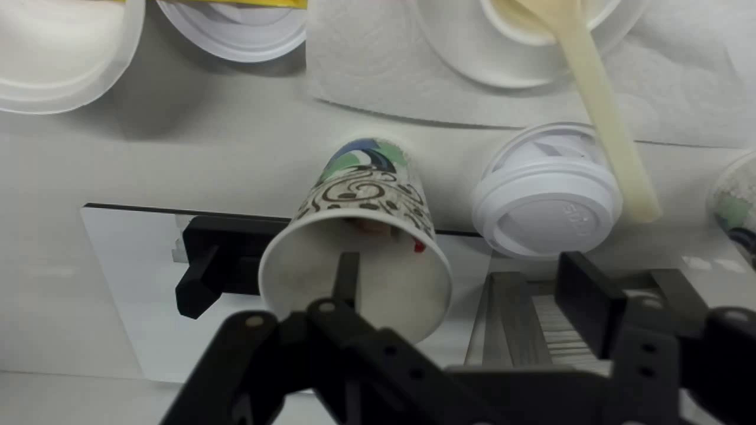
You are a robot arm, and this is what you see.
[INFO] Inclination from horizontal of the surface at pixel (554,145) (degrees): 51
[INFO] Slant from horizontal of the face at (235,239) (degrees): 6
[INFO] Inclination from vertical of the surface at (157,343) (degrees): 89
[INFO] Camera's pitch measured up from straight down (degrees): 33
